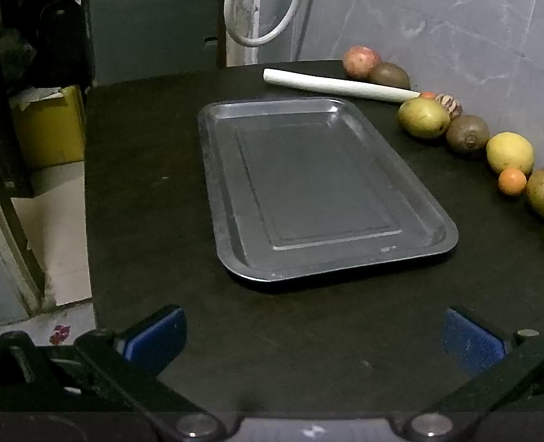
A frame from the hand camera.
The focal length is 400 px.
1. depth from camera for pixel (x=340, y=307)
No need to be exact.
approximately 0.27 m
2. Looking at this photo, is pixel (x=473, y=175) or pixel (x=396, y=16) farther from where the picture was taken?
pixel (x=396, y=16)
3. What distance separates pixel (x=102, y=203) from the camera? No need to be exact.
approximately 0.35 m
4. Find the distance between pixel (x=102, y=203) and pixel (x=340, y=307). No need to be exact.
approximately 0.24 m
